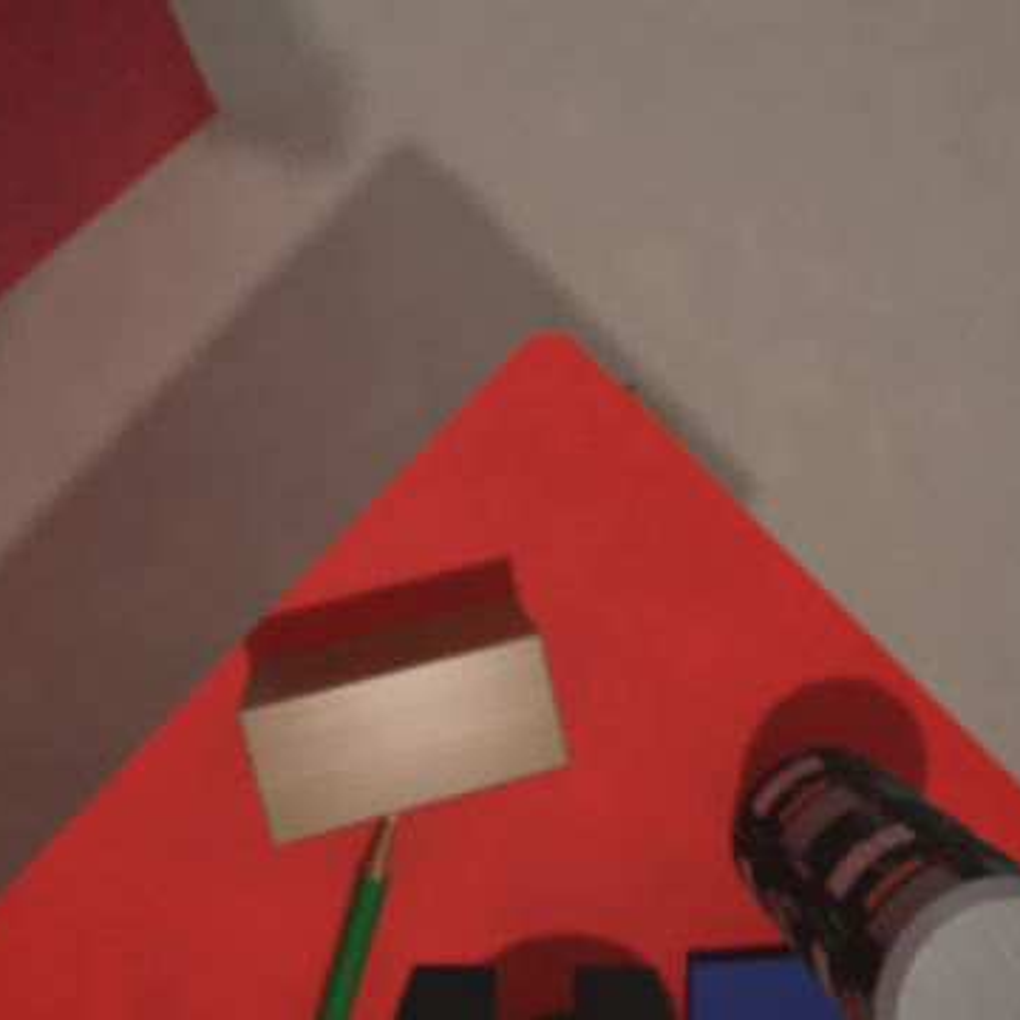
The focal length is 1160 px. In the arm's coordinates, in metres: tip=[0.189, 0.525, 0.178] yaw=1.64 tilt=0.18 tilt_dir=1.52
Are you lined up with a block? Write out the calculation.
Block: pixel (400, 721)
Going straight down, the gripper lands at: (411, 600)
Error right in the image: about -0.006 m
Error up in the image: about -0.024 m
Image right, in the arm's axes = (cos(yaw), sin(yaw)) = (cos(1.64), sin(1.64)) = (-0.069, 0.998)
Image up, in the arm's axes = (-sin(yaw), cos(yaw)) = (-0.998, -0.069)
Move = error right * image right + error up * image up = -0.006 * (-0.069, 0.998) + (-0.024) * (-0.998, -0.069) = (0.024, -0.004) m
Goal = tip + move = (0.189, 0.525) + (0.024, -0.004) = (0.213, 0.521) m
Distance to move = sqrt(0.024^2 + (-0.004)^2) = 0.024 m
Lined up (within 0.02 m)? 0.024 >= 0.02, so no
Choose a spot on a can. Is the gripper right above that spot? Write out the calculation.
Can: pixel (908, 899)
Going straight down, the gripper lands at: (411, 600)
Error right in the image: about 0.125 m
Error up in the image: about -0.062 m
Image right, in the arm's axes = (cos(yaw), sin(yaw)) = (cos(1.64), sin(1.64)) = (-0.069, 0.998)
Image up, in the arm's axes = (-sin(yaw), cos(yaw)) = (-0.998, -0.069)
Move = error right * image right + error up * image up = 0.125 * (-0.069, 0.998) + (-0.062) * (-0.998, -0.069) = (0.053, 0.129) m
Goal = tip + move = (0.189, 0.525) + (0.053, 0.129) = (0.242, 0.654) m
Distance to move = sqrt(0.053^2 + 0.129^2) = 0.139 m
Lined up (within 0.02 m)? 0.139 >= 0.02, so no
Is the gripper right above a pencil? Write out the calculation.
Pencil: pixel (358, 927)
Going straight down, the gripper lands at: (411, 600)
Error right in the image: about -0.018 m
Error up in the image: about -0.108 m
Image right, in the arm's axes = (cos(yaw), sin(yaw)) = (cos(1.64), sin(1.64)) = (-0.069, 0.998)
Image up, in the arm's axes = (-sin(yaw), cos(yaw)) = (-0.998, -0.069)
Move = error right * image right + error up * image up = -0.018 * (-0.069, 0.998) + (-0.108) * (-0.998, -0.069) = (0.109, -0.011) m
Goal = tip + move = (0.189, 0.525) + (0.109, -0.011) = (0.298, 0.514) m
Distance to move = sqrt(0.109^2 + (-0.011)^2) = 0.110 m
Lined up (within 0.02 m)? 0.110 >= 0.02, so no
